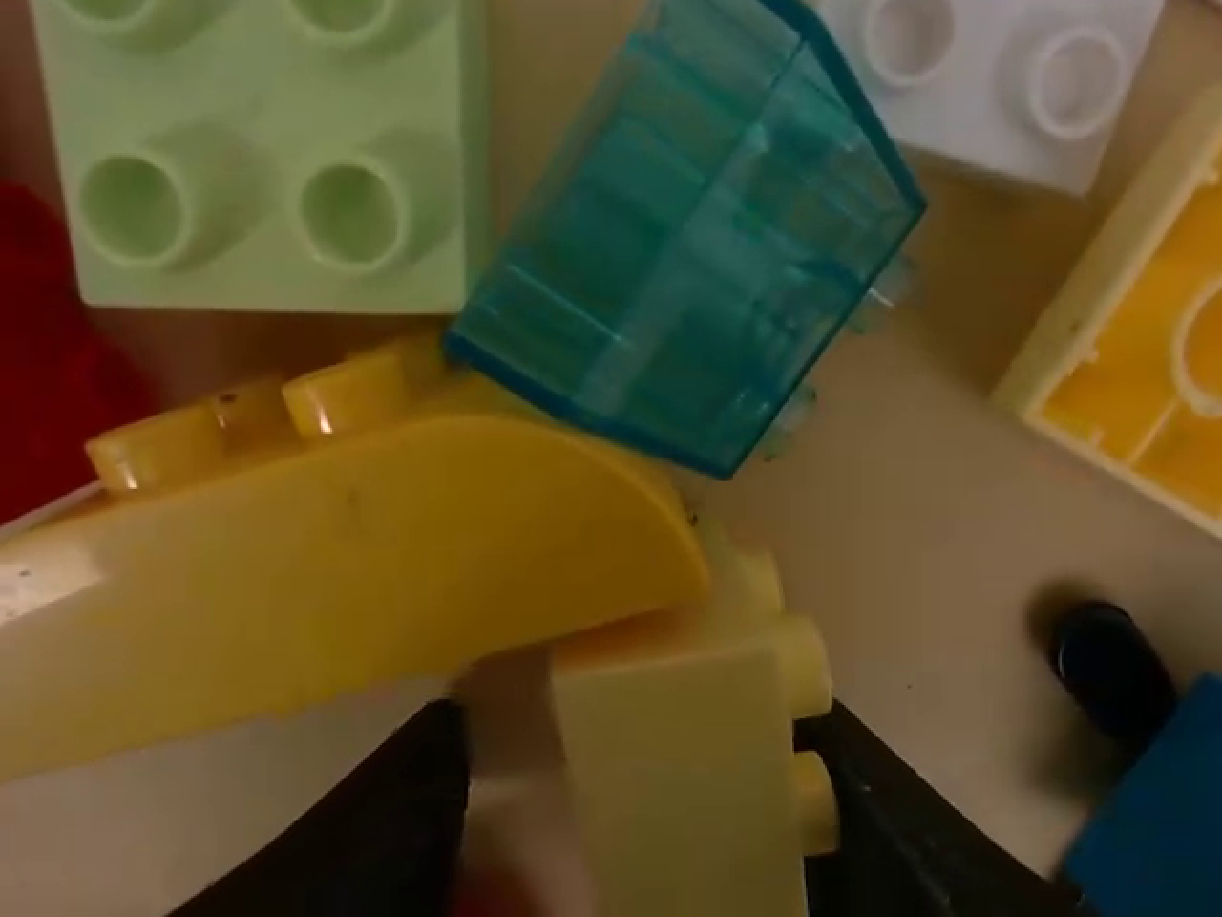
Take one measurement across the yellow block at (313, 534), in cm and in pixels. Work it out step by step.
True span ≈ 2.7 cm
Edges: (276, 399), (357, 688)
Span in the image = sqrt((357 - 276)^2 + (688 - 399)^2) = 300 px
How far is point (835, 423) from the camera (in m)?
0.090
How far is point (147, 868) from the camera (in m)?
0.103
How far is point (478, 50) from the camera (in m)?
0.066
